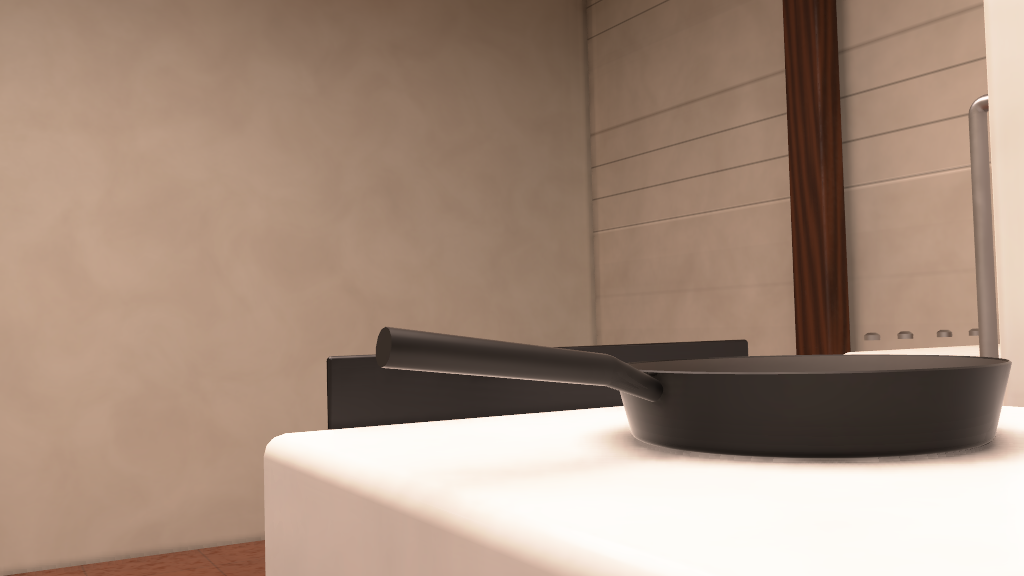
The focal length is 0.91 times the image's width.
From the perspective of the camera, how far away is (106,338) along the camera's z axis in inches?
155.03

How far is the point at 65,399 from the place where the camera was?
151.55 inches

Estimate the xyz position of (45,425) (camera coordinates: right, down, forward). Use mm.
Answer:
(-1895, 558, 3808)

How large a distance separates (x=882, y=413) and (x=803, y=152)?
10.853 feet

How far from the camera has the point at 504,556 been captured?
407mm

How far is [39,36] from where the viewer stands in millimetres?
3867

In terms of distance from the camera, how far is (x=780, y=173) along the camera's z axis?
3.993 m

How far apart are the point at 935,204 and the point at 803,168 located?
510 mm

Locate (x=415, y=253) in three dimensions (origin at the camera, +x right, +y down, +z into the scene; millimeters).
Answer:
(-480, -171, 4660)

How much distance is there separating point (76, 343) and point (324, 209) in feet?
4.031

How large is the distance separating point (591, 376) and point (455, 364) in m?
0.090

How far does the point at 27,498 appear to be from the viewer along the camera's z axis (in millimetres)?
3764

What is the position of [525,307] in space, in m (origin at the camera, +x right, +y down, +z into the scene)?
(0.071, 0.103, 4.960)

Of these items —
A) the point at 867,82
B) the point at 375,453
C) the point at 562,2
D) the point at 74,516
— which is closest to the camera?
the point at 375,453

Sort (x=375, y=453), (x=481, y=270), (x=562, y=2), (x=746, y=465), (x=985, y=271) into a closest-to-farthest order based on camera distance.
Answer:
1. (x=746, y=465)
2. (x=375, y=453)
3. (x=985, y=271)
4. (x=481, y=270)
5. (x=562, y=2)

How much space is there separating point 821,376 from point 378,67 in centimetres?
431.9

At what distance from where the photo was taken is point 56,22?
390.2 cm

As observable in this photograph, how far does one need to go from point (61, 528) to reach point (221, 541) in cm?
65.1

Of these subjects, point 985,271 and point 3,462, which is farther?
point 3,462

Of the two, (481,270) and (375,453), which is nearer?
(375,453)

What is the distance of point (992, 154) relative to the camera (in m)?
1.010

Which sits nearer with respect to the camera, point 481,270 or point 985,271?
point 985,271

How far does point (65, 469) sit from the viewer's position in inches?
151.05
